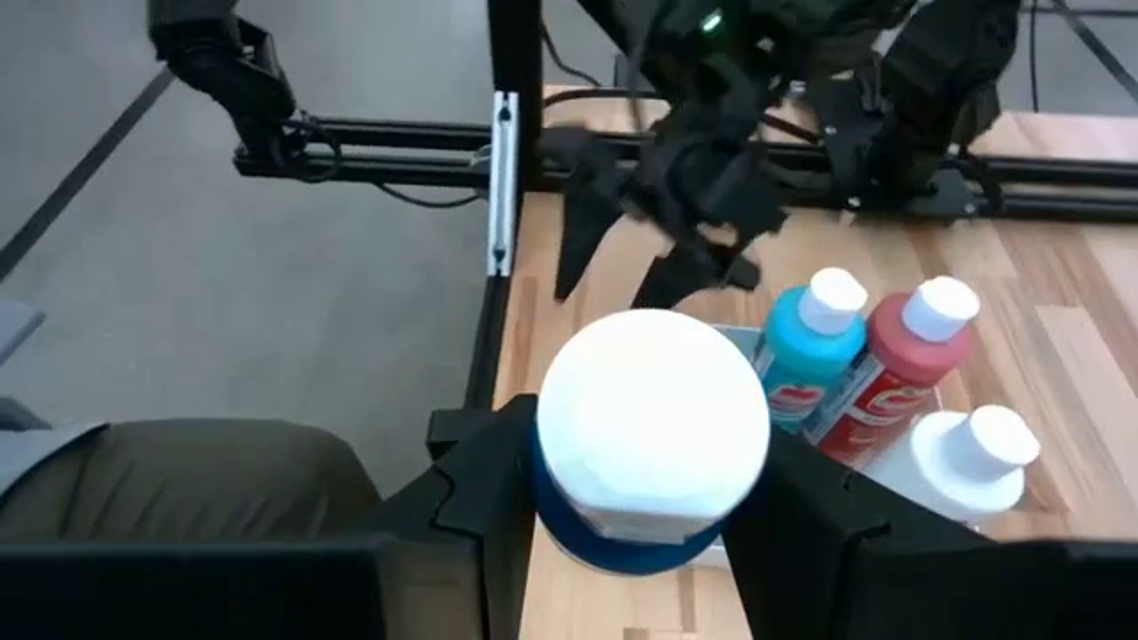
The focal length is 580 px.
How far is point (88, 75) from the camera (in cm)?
205.9
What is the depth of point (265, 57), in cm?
48.2
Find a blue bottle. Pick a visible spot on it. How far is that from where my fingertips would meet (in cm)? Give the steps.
Where the fingertips would meet: pixel (627, 419), depth ≈ 10.9 cm
Blue bottle: pixel (649, 436), depth ≈ 7.1 cm
Forward = object depth - fingertip depth = 7.1 - 10.9 = -3.8 cm
Right of the fingertips ≈ -0.1 cm
Down from the fingertips ≈ -0.4 cm
Distance = sqrt(forward^2 + right^2 + down^2) = sqrt((-3.8)^2 + (-0.1)^2 + (-0.4)^2) = 3.8 cm
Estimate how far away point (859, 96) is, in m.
0.607
